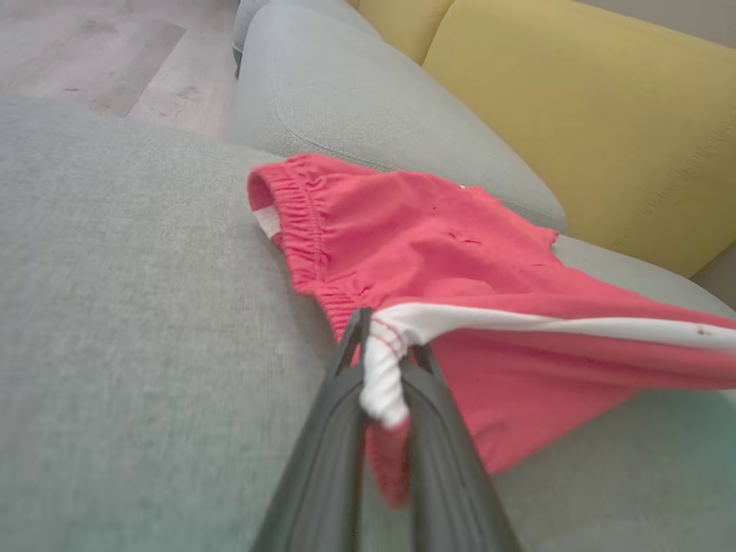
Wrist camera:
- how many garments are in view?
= just one
- Let me know the depth of the yellow back cushion at pixel (621, 116). I need it in mm. Number only.
= 661
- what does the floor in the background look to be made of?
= wood or wood-look planks
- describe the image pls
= A dark gripper is pinching a red garment with a white stripe that lies on a grey sofa with yellow back cushions.
